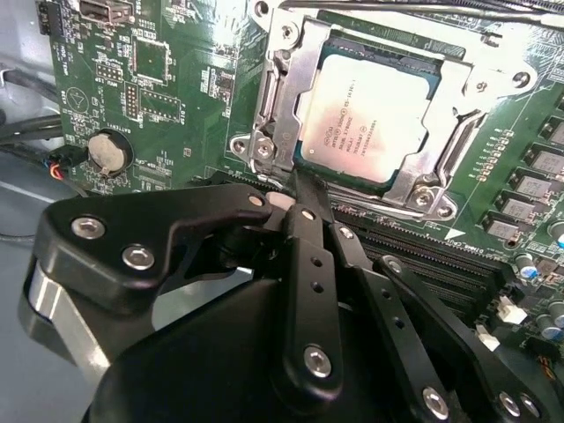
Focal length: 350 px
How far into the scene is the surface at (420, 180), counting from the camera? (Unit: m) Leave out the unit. 0.142
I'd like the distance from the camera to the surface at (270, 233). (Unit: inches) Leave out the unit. 4.5
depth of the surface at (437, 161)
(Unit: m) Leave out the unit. 0.136
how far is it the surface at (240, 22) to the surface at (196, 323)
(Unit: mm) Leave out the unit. 114
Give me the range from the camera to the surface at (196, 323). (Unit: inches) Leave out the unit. 2.7
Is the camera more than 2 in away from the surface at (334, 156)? yes
